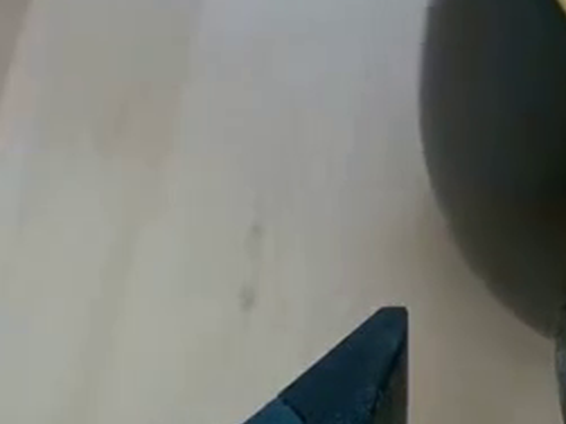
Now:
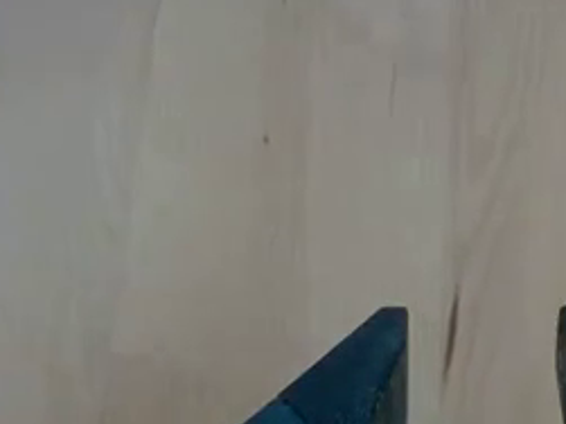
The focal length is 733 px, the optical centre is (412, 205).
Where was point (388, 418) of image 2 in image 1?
on the gripper
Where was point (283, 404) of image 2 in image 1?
on the gripper
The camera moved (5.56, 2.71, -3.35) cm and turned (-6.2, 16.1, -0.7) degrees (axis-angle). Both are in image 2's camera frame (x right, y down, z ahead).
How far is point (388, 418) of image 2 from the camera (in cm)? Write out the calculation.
Same point in image 1: it moves with the camera, so can't triangulate
Estimated depth ≈ 8.2 cm
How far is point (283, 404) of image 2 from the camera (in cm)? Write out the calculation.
Same point in image 1: it moves with the camera, so can't triangulate
Estimated depth ≈ 7.2 cm
